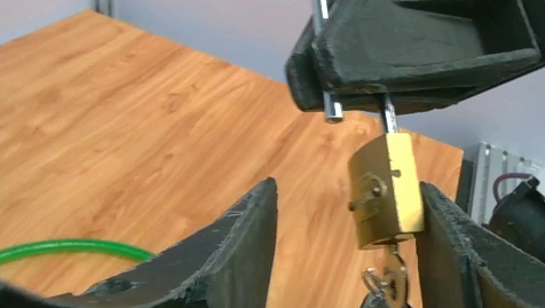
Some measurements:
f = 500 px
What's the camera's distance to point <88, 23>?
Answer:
It's roughly 891 mm from the lens.
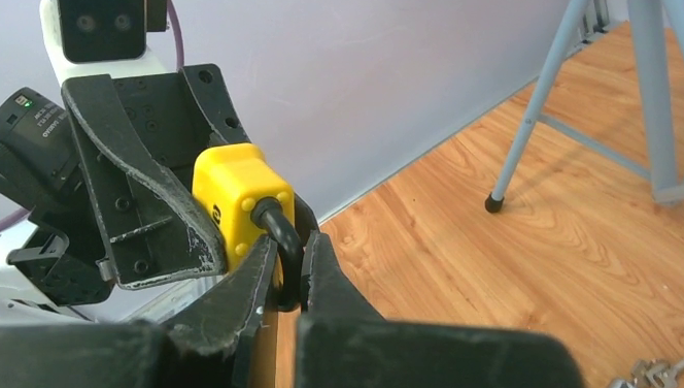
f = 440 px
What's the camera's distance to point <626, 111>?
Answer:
It's roughly 582 mm from the lens.
